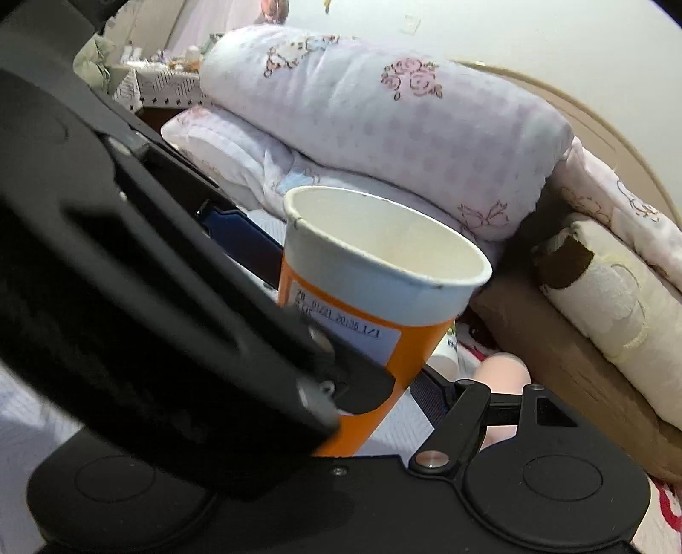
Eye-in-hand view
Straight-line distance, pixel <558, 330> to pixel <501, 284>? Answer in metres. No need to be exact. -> approx. 0.12m
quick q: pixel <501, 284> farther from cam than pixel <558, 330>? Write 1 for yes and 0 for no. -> 1
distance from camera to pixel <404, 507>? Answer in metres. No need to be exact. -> approx. 0.04m
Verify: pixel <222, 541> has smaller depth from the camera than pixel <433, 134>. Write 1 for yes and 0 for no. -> 1
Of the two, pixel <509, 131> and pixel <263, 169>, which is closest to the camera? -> pixel <509, 131>
